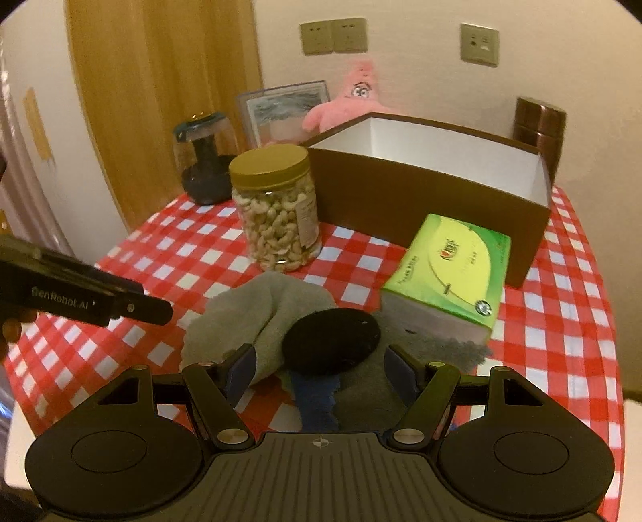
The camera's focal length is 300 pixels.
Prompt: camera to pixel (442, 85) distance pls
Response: 52.7 cm.

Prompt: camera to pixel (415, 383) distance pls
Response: 10.3 cm.

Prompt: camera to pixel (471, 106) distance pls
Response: 52.8 cm.

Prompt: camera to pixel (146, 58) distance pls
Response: 38.6 cm.

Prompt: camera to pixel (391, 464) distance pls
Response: 5.2 cm.

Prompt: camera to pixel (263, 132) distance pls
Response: 61.3 cm.

